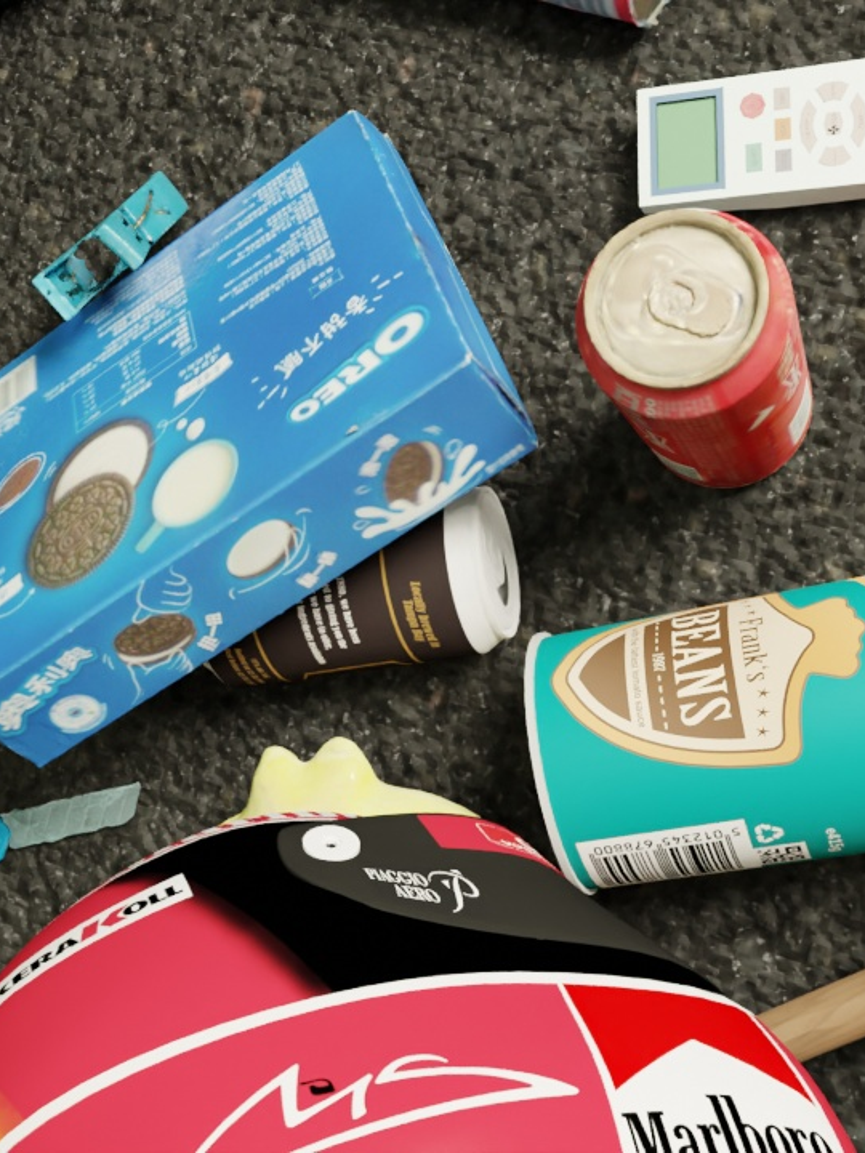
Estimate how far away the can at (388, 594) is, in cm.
60.7
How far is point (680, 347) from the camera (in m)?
0.483
